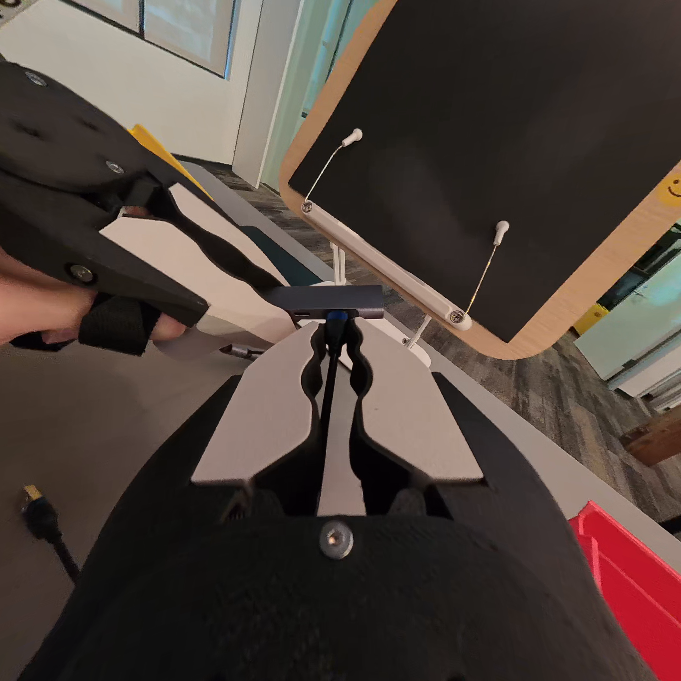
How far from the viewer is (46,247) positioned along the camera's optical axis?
0.082m

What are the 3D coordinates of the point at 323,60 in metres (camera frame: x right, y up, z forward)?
(-0.195, 3.239, 3.305)

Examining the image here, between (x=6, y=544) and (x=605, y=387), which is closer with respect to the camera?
(x=6, y=544)

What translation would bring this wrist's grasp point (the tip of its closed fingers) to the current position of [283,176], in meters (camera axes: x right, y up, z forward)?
(-0.064, 0.184, 0.186)

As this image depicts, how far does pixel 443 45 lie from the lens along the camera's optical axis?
27.3cm

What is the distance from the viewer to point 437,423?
0.077 m

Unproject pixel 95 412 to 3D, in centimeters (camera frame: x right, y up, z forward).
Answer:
(-17.6, -5.2, 20.6)

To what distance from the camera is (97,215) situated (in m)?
0.095

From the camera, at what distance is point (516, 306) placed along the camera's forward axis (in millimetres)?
255

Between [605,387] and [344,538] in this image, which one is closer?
[344,538]

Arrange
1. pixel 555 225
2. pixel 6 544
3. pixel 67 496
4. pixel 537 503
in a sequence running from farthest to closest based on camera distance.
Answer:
pixel 555 225 > pixel 67 496 > pixel 6 544 > pixel 537 503

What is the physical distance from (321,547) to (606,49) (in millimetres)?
406

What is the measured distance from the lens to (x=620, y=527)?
7.83 inches

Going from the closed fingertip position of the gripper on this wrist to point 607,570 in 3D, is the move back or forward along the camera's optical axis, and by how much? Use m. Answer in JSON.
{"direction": "forward", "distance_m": 0.062}

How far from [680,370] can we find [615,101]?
4.517m

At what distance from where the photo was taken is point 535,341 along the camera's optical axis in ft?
0.828

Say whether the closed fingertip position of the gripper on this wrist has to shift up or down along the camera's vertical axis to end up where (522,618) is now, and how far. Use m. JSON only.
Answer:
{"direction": "down", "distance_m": 0.047}

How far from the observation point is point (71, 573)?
0.147 m

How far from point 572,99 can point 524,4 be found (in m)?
0.106

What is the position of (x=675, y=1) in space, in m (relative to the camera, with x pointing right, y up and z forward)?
(0.271, 0.275, 0.232)

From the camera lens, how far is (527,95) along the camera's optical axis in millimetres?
252

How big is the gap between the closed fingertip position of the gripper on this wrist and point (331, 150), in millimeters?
256

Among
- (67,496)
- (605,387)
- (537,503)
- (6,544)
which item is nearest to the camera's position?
(537,503)

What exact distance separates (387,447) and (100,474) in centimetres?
20.7

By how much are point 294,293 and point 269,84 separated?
3478 millimetres

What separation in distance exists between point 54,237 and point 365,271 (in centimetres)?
266.3
